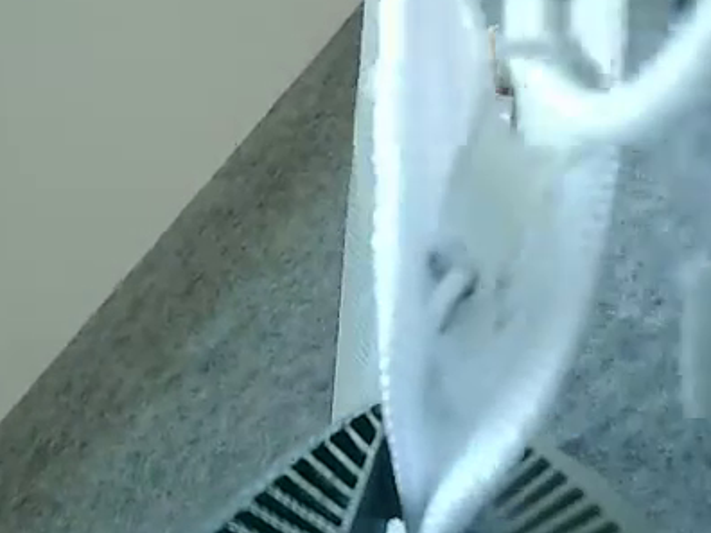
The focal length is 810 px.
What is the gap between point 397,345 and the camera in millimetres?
88

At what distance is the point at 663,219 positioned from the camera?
27.5 centimetres

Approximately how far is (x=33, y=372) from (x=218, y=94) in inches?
7.51

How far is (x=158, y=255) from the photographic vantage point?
0.487 metres

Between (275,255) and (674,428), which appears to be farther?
(275,255)

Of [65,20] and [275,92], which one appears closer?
[65,20]

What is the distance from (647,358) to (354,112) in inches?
10.31

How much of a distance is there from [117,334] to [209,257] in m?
0.064

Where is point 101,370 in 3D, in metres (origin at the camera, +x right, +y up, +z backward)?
(-0.132, -0.055, -0.438)

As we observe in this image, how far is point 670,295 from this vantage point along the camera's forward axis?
0.253 metres

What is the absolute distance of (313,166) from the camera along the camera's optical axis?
447 mm

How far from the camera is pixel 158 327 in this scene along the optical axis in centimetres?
43.2

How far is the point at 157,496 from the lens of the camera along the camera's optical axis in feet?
1.123

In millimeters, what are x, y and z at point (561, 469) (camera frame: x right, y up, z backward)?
(27, -26, -102)

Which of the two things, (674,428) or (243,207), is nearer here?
(674,428)

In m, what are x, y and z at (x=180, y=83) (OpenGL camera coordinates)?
(-0.098, 0.104, -0.476)

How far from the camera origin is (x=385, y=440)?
119 mm

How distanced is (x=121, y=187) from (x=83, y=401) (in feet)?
0.403

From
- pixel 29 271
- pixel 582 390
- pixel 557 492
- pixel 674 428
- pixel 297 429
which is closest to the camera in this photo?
pixel 557 492

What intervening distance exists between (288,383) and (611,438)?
0.149 meters

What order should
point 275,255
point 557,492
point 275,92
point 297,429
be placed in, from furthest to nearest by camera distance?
point 275,92
point 275,255
point 297,429
point 557,492

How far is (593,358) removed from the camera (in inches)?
10.04

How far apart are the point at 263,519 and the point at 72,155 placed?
1.287 feet
